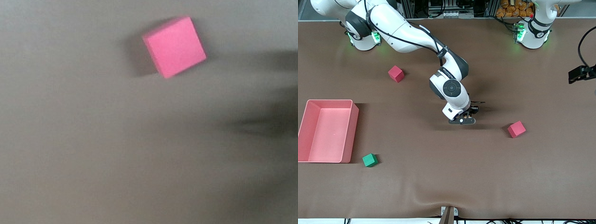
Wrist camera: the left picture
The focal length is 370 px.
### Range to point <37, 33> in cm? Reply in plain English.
The distance between the lens and point <37, 33> is 52.5cm.

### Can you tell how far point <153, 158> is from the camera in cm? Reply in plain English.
From the lens, point <153, 158> is about 59.4cm away.

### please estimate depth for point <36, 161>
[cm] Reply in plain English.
From the lens, point <36, 161> is about 57.1cm away.

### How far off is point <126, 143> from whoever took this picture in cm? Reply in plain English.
The distance from the camera to point <126, 143> is 58.2cm.

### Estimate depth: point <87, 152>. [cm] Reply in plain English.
The depth of point <87, 152> is 57.8cm.

